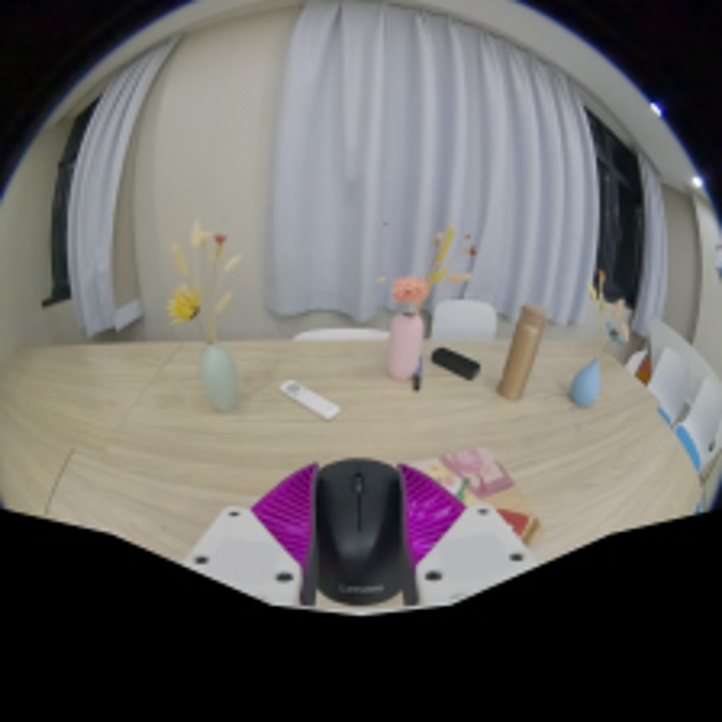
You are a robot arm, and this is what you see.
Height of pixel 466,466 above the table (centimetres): 0
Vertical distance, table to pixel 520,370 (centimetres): 8
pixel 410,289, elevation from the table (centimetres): 22
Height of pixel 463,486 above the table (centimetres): 0
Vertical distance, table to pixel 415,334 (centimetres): 12
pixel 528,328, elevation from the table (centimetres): 17
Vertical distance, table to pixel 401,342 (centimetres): 10
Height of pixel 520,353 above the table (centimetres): 11
